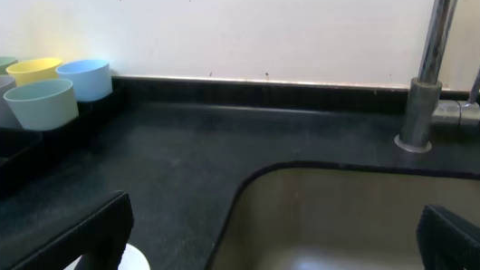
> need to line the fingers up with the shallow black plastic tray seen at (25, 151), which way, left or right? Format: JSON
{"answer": "left"}
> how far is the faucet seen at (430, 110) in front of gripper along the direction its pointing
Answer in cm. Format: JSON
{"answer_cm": 26.1}
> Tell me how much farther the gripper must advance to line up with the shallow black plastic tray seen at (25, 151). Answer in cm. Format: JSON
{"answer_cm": 20.3}
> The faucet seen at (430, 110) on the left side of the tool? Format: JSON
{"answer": false}
